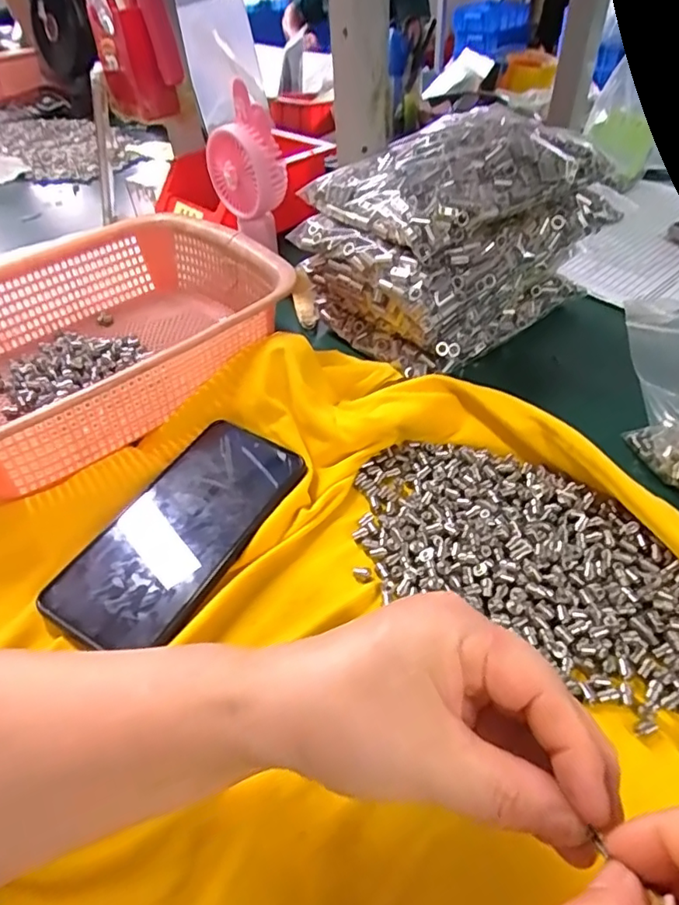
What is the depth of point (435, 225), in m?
0.406
